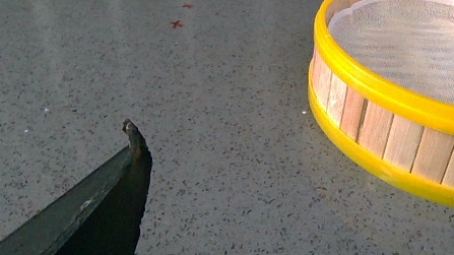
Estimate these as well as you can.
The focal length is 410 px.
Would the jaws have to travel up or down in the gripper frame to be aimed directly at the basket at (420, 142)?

down

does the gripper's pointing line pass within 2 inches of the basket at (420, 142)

no

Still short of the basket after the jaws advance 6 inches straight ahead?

no

